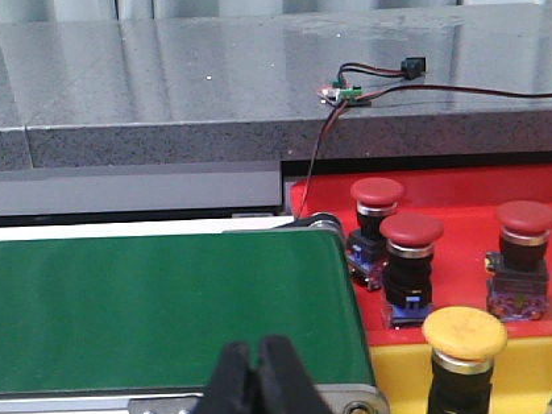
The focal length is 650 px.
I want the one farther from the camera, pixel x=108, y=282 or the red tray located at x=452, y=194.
The red tray located at x=452, y=194
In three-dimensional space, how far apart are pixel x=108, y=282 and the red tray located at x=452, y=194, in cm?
Roughly 35.0 centimeters
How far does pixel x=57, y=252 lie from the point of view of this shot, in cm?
Roughly 40.4 centimeters
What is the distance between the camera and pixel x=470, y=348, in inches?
Roughly 11.7 inches
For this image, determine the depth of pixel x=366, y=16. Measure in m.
Roughly 1.062 meters
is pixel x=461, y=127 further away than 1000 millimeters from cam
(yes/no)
No
